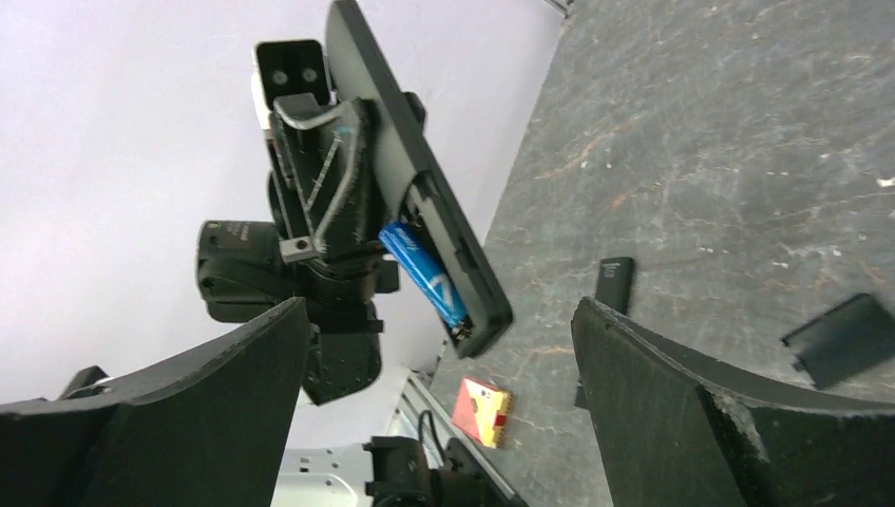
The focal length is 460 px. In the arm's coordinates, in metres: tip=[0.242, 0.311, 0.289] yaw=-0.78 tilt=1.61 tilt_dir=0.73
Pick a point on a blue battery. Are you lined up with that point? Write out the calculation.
Blue battery: at (418, 263)
Where the gripper would land if lowered straight down: (475, 319)
Offset right in the image ~ -0.010 m
Offset up in the image ~ 0.025 m
Image right, in the arm's axes = (cos(yaw), sin(yaw)) = (cos(-0.78), sin(-0.78)) = (0.711, -0.703)
Image up, in the arm's axes = (-sin(yaw), cos(yaw)) = (0.703, 0.711)
Move = offset right * image right + offset up * image up = -0.010 * (0.711, -0.703) + 0.025 * (0.703, 0.711) = (0.010, 0.025) m
New position = tip + move = (0.242, 0.311) + (0.010, 0.025) = (0.252, 0.336) m
Distance to move = sqrt(0.010**2 + 0.025**2) = 0.027 m
Lined up (within 0.02 m)? 0.027 >= 0.02, so no
